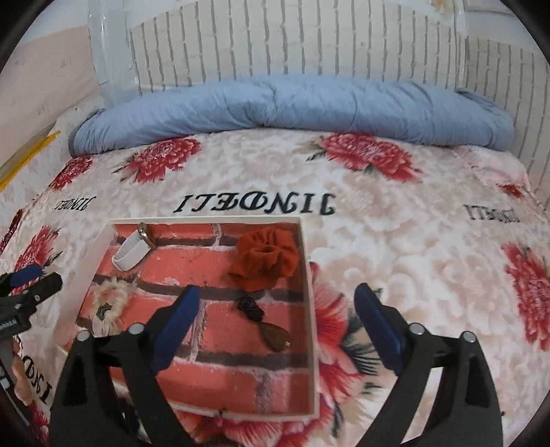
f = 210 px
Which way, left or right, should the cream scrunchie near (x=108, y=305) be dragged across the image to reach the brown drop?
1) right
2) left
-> 1)
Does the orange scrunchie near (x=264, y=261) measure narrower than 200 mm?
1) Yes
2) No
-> 1)
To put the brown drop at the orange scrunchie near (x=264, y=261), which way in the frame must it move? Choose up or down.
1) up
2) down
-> 1)
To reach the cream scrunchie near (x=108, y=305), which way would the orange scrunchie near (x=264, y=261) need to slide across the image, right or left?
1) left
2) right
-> 1)
